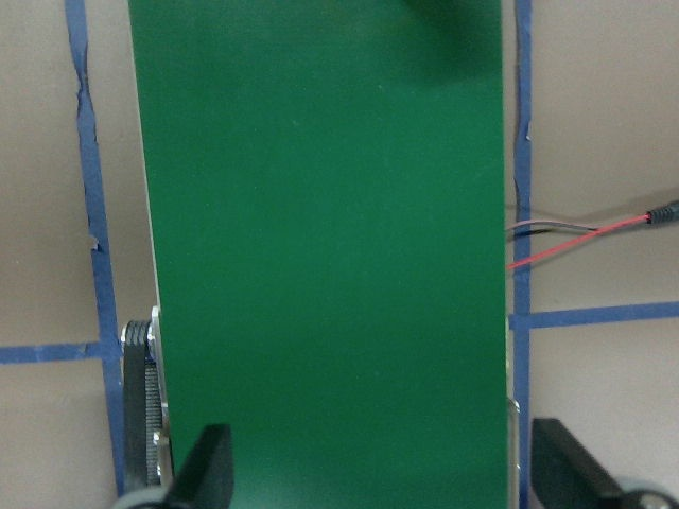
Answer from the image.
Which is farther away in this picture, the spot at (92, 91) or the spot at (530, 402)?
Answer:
The spot at (530, 402) sits farther back.
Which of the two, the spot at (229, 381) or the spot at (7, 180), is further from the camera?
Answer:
It would be the spot at (7, 180).
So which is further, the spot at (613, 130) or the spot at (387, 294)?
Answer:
The spot at (613, 130), it's more distant.
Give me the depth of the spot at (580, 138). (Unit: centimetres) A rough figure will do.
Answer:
About 28 centimetres from the camera.
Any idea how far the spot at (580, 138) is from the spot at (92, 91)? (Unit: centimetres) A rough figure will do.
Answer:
I get 27 centimetres.
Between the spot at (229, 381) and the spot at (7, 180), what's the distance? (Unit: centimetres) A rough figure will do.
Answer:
Estimated: 17 centimetres.
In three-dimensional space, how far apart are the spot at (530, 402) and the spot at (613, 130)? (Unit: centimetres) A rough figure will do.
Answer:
Just about 17 centimetres.
